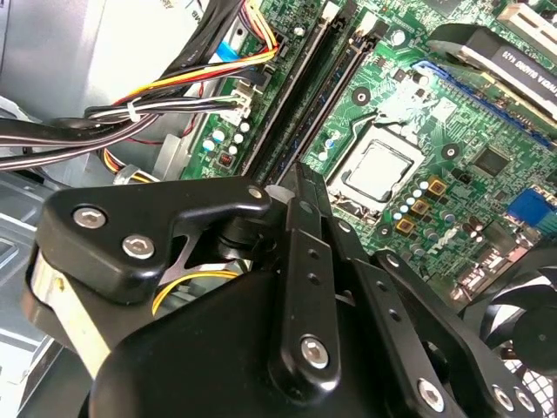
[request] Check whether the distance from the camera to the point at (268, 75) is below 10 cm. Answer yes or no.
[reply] No.
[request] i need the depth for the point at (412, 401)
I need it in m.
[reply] 0.062 m.
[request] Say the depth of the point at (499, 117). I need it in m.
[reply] 0.224 m.
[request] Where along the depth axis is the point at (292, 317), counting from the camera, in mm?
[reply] 70 mm.
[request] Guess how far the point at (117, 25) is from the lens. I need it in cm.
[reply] 22.0 cm.
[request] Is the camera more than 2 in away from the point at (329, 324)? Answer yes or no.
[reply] Yes.
